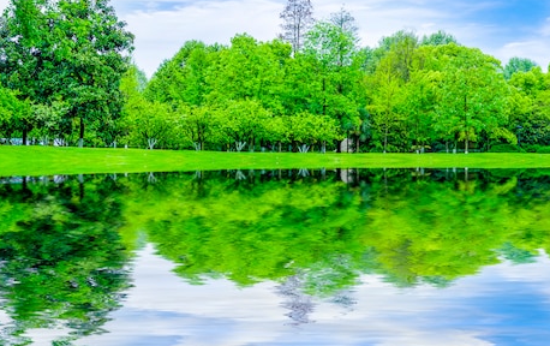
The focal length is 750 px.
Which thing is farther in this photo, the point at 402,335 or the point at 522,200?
the point at 522,200

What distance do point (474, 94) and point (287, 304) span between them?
73.3 meters

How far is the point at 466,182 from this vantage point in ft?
110

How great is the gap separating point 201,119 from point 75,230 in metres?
55.8

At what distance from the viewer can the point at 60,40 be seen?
30.2 metres

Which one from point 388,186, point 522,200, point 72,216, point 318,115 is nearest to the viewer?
point 72,216

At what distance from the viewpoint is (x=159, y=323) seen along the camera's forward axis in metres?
7.13

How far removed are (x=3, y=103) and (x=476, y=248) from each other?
2065 inches

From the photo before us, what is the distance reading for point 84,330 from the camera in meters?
6.78

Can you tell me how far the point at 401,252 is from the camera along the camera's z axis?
1156 cm

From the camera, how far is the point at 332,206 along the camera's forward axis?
2029 cm

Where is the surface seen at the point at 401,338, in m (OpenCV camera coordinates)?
(1.10, 1.44, 6.55)

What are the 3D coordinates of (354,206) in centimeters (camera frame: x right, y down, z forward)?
(215, 89, 2022)

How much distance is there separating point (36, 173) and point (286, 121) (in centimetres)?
3305

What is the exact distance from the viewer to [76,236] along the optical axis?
13677mm

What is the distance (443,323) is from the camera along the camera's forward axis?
703 cm

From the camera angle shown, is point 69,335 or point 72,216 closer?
point 69,335

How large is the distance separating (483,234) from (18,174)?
102 ft

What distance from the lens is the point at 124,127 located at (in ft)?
246

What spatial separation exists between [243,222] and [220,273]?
6119 millimetres

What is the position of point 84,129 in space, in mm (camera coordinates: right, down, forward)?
(-18101, -4174, 71452)

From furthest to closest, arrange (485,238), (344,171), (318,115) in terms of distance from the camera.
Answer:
(318,115)
(344,171)
(485,238)

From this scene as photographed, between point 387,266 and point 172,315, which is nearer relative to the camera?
point 172,315
